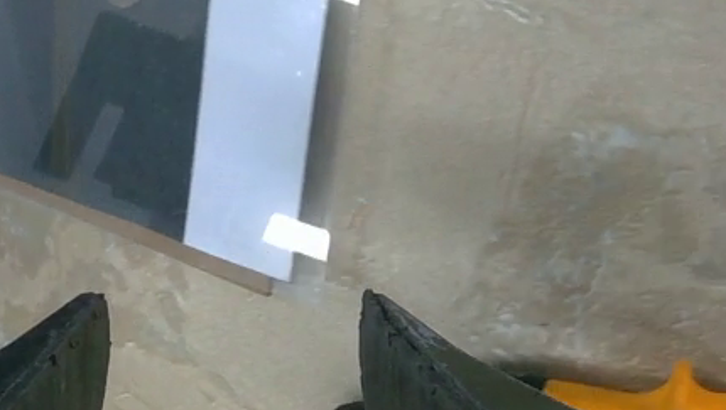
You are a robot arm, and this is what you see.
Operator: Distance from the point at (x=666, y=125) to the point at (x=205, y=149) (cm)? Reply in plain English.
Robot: The direct distance between the point at (x=205, y=149) and the point at (x=666, y=125) works out to 11.6 centimeters.
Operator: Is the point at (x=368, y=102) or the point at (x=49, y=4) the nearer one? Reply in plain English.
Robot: Depth-wise, of the point at (x=368, y=102) and the point at (x=49, y=4), the nearer is the point at (x=368, y=102).
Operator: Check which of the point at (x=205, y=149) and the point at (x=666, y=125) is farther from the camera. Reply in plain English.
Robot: Ranking the point at (x=205, y=149) and the point at (x=666, y=125) by depth, the farther comes out as the point at (x=205, y=149).
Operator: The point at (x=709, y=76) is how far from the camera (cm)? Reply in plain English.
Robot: From where the picture was taken, the point at (x=709, y=76) is about 15.7 centimeters away.
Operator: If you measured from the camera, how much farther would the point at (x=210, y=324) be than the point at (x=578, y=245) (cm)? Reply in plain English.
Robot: The camera's distance to the point at (x=210, y=324) is greater than its distance to the point at (x=578, y=245) by 5.2 centimeters.
